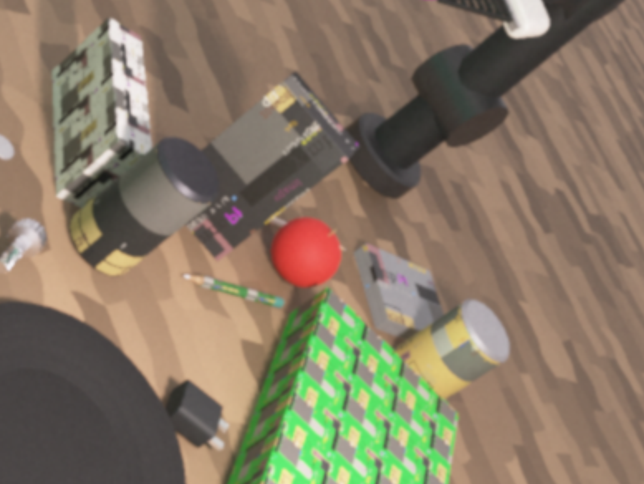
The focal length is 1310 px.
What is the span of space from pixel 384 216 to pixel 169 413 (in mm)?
564

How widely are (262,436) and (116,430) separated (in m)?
0.140

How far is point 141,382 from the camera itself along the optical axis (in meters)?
1.048

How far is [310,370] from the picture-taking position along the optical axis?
1165 mm

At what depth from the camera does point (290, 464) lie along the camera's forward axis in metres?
1.069

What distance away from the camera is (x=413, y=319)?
1.428 m

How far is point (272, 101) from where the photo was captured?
3.828ft

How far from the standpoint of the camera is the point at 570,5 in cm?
141.0

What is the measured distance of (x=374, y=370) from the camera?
4.087ft

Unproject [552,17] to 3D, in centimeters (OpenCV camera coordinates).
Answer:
(25.5, -24.9, 143.3)

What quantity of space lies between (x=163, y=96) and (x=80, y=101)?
19.1 centimetres

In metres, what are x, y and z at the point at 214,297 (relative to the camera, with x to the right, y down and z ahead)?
(-0.099, 0.051, 1.216)

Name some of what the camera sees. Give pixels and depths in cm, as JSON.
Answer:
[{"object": "plate", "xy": [57, 445], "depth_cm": 96.4}, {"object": "bolt", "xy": [22, 244], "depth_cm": 103.0}, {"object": "charger", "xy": [196, 415], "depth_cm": 106.3}]

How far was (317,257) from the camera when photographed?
4.206 ft
